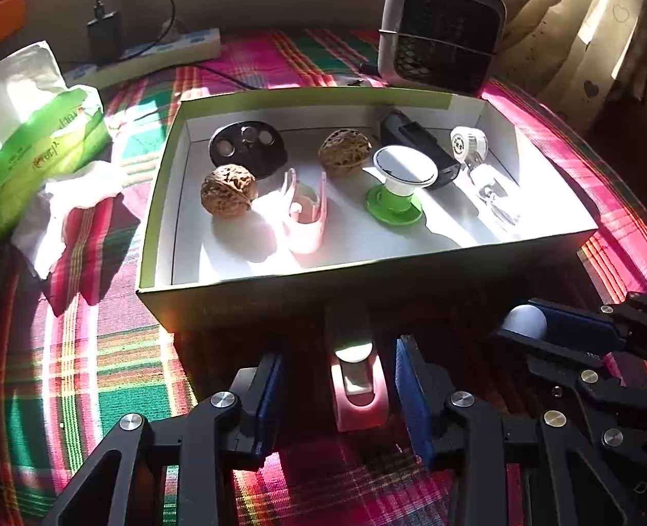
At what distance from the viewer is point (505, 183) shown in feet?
0.668

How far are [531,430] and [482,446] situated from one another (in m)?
0.019

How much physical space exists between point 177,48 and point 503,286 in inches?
16.07

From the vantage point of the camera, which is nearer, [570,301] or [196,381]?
[196,381]

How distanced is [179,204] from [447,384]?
158mm

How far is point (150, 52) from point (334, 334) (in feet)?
1.294

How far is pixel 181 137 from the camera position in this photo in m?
0.173

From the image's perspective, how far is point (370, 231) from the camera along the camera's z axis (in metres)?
0.166

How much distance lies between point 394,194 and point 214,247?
9.6 cm

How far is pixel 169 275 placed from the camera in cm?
13.4

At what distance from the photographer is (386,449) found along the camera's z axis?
0.350 ft

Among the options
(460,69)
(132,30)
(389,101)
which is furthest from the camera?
(132,30)

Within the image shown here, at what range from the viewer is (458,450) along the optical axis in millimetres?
62

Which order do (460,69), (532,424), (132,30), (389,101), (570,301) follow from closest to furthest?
(532,424) < (570,301) < (389,101) < (460,69) < (132,30)

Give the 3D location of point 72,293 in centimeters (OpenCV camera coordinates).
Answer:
(-13.7, 1.7, 13.2)

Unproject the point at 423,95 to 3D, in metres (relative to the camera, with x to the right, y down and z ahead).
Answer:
(0.074, -0.126, 0.206)

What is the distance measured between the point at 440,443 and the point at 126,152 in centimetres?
25.6

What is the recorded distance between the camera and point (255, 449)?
6.8cm

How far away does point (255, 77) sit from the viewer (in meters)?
0.271

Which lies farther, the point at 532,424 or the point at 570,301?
the point at 570,301

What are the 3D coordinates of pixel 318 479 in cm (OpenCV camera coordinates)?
(-0.3, 8.1, 9.9)

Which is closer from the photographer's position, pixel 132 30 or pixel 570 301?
pixel 570 301

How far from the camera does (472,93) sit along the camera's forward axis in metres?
0.260
